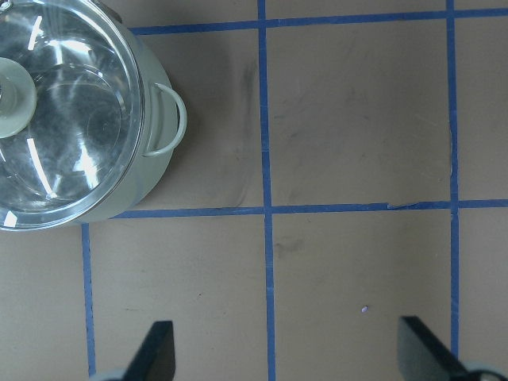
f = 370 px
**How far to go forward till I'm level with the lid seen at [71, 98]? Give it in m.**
Approx. 0.263 metres.

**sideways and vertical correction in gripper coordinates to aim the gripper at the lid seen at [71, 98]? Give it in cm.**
Left 21.8 centimetres; up 13.7 centimetres.

